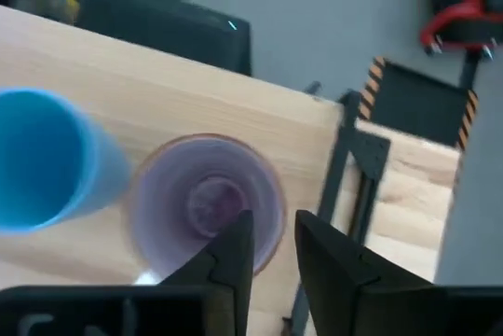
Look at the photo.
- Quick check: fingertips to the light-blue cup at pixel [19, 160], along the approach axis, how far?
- Something like 9.8 cm.
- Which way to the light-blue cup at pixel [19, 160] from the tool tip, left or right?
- For the light-blue cup at pixel [19, 160], it's left.
